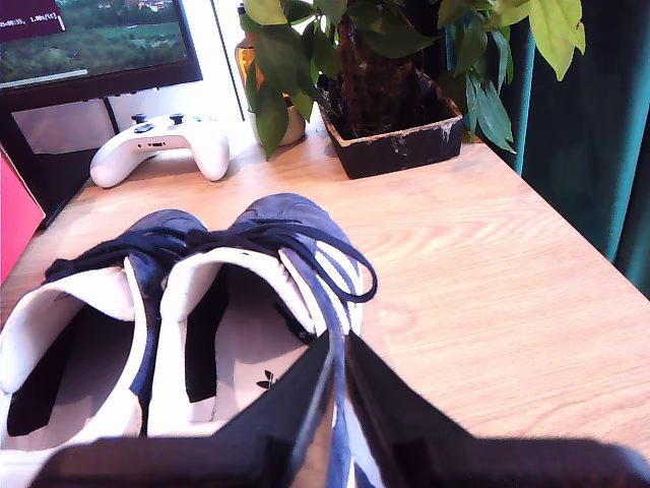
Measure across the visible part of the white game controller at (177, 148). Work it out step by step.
Actual span ~ 14.9 cm
Edges: (95, 153), (228, 145)
Span in the image = sqrt((228 - 95)**2 + (153 - 145)**2) = 133 px
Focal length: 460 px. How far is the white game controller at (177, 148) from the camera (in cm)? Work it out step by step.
Depth = focal length * actual span / span in the image = 460 * 14.9 / 133 = 51.5 cm
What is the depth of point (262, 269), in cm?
20.3
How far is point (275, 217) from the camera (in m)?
0.314
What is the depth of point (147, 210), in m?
0.464
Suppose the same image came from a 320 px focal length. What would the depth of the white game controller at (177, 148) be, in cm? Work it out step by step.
Depth = focal length * actual span / span in the image = 320 * 14.9 / 133 = 35.8 cm
